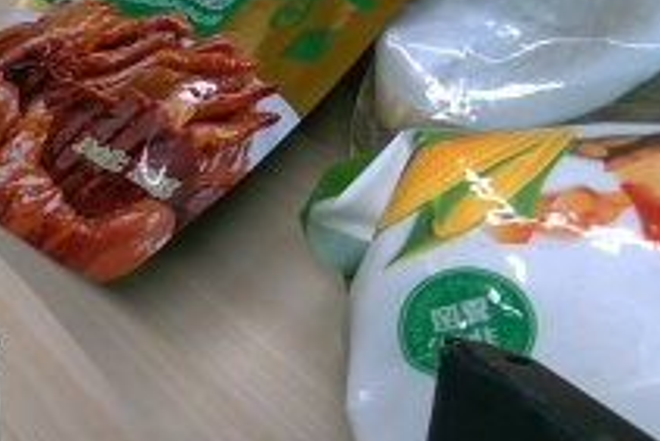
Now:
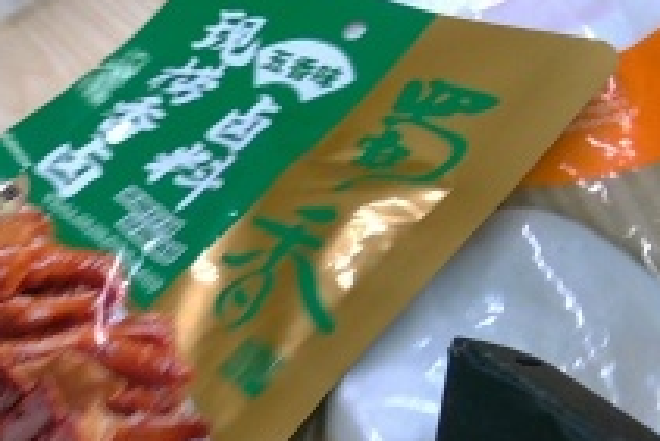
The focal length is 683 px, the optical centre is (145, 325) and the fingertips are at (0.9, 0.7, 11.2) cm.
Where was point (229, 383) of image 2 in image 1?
[291, 58]
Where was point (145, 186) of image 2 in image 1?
out of view
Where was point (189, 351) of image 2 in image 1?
[252, 52]
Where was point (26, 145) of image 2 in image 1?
out of view
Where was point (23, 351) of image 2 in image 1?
[105, 82]
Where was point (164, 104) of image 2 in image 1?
out of view
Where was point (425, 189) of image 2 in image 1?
out of view
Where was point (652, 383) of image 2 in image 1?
out of view
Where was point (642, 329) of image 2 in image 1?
out of view
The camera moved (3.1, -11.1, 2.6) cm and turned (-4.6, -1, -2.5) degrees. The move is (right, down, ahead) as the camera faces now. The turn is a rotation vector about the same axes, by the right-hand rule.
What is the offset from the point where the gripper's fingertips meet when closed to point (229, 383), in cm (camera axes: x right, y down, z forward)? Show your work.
Match in image 1: (291, 58)
Lens distortion: small
Without the rotation = (291, 58) rotated by (4.6, 1, 2.5) degrees = (322, -1)
Disparity in y = -1 - 383 = -384 px
Pixels from centre = -1 - 325 = -326 px
Depth = (focal length * move down - pixels from centre * move ahead) / disparity = (683 * (-11.1) - (-326) * 2.6) / (-384) = (-7581.3 - (-847.6)) / (-384) = -6733.7 / (-384) = 17.5 cm
Right of the camera = (x - centre x) * depth / focal length = (229 - 145) * 17.5 / 683 = 2.2 cm
Down from the camera = (y - centre y) * depth / focal length = (383 - 325) * 17.5 / 683 = 1.5 cm
From the fingertips = (right, down, depth) - fingertips = (2.2, 1.5, 17.5) - (0.9, 0.7, 11.2) = (1.3, 0.8, 6.3) cm
Would closing now pinch that exact spot? no
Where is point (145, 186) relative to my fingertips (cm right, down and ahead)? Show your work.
Match in image 1: out of view, so can't triangulate
Depth by eye: about 22.2 cm
Right of the camera = (x - centre x) * depth / focal length = (145 - 145) * 22.2 / 683 = 0.0 cm
Down from the camera = (y - centre y) * depth / focal length = (186 - 325) * 22.2 / 683 = -4.5 cm
From the fingertips = (right, down, depth) - fingertips = (0.0, -4.5, 22.2) - (0.9, 0.7, 11.2) = (-0.9, -5.2, 11.0) cm
Would closing now pinch that exact spot? no
